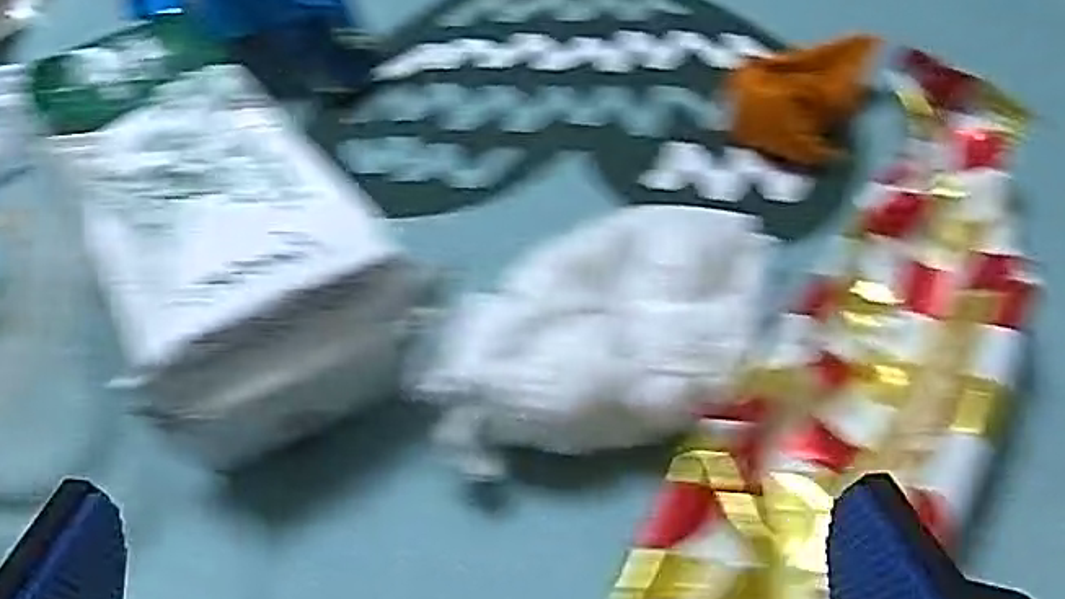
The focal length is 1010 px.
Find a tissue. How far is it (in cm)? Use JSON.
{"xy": [609, 315], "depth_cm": 18.3}
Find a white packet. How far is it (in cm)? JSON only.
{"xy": [234, 235], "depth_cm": 18.4}
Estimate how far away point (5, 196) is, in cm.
25.0
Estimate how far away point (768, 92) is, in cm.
24.0
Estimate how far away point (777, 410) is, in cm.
18.0
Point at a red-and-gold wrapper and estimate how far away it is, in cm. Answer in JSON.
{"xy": [785, 496], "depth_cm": 16.9}
